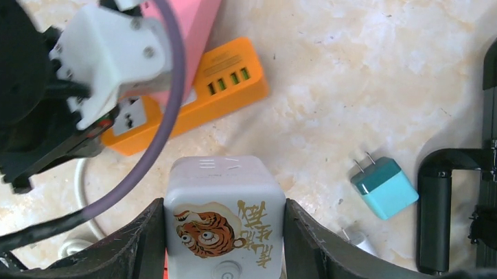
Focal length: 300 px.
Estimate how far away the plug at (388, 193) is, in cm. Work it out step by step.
Real span ≈ 4.9 cm
Edge pixels: (369, 165), (400, 210)
Span in the image = √((400 - 369)² + (210 - 165)²) = 55 px
Distance from the camera = focal length × real span / span in the image = 300 × 4.9 / 55 = 26.7 cm
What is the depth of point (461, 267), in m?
0.291
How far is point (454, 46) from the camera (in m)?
0.271
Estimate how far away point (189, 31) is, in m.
0.247
